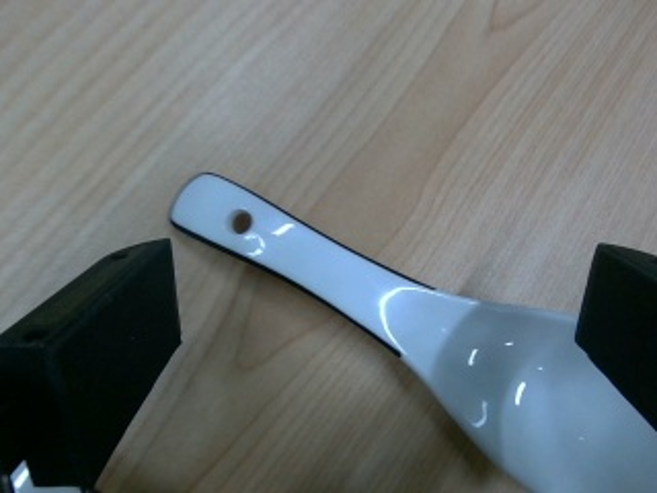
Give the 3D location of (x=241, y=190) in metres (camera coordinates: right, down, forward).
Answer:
(-0.023, -0.015, 0.119)

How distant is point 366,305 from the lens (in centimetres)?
11.4

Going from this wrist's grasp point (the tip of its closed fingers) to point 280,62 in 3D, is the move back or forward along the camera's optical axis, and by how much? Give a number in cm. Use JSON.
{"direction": "forward", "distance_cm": 2.1}

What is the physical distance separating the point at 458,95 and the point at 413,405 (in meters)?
0.09

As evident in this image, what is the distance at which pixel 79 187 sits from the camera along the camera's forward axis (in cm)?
12.0

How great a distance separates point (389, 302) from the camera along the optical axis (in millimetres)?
114

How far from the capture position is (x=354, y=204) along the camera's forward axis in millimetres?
125

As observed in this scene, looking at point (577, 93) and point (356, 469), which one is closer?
point (356, 469)

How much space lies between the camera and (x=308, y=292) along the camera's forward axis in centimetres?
11.5

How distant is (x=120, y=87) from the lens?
0.420 feet

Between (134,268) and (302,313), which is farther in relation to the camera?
(302,313)

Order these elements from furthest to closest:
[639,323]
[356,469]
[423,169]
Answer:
[423,169] → [356,469] → [639,323]

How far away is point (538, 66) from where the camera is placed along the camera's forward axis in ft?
0.46

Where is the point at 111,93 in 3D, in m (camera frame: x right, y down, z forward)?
(-0.062, -0.044, 0.127)

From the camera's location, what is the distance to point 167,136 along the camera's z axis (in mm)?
126

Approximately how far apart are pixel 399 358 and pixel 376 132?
0.212 feet

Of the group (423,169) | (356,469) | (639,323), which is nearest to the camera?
(639,323)

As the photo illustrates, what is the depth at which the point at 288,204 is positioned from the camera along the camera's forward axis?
0.406 ft

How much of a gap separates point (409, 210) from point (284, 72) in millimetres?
56

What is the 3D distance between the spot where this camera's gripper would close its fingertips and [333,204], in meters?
0.03

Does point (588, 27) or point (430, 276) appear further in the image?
point (588, 27)

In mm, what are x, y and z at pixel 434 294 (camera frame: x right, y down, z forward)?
(25, 12, 106)

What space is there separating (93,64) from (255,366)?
98 mm

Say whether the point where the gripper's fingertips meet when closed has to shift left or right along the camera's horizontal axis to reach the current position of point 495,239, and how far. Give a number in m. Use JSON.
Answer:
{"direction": "right", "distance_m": 0.036}

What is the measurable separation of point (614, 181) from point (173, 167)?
13.1cm

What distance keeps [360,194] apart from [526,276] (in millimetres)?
52

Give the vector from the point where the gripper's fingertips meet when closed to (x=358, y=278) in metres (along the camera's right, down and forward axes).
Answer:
(-0.004, 0.001, 0.001)
